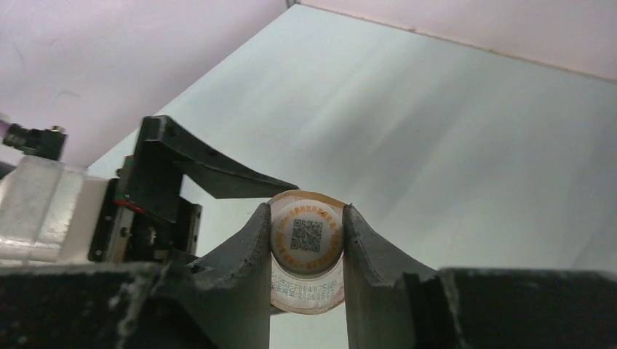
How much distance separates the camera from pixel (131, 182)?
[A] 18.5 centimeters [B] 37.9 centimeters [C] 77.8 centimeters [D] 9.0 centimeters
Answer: A
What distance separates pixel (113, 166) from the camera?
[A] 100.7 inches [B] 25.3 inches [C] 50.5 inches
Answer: B
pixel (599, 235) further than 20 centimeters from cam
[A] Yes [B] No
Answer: A
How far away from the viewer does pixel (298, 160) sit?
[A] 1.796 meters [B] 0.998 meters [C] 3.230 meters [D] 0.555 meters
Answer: D
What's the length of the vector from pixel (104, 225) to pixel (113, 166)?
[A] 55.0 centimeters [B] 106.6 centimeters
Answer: A
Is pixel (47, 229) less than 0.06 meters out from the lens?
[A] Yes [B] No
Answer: B
